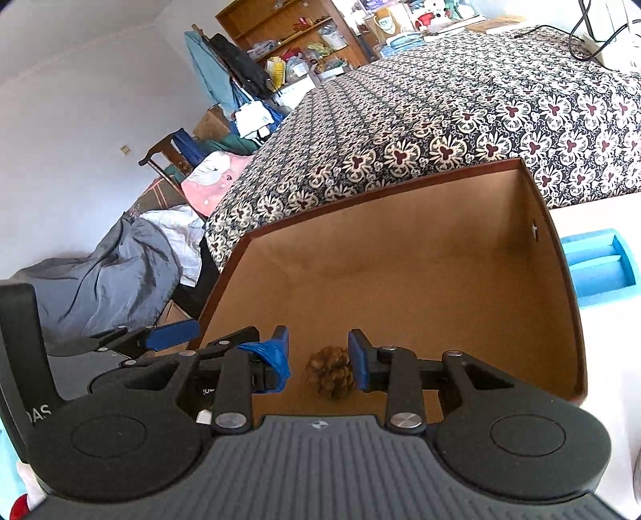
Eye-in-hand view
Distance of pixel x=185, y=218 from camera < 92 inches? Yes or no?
yes

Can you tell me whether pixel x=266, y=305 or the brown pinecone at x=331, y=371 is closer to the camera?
the brown pinecone at x=331, y=371

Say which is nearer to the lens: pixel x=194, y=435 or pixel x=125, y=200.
pixel x=194, y=435

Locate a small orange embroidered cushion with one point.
I can't see the small orange embroidered cushion here.

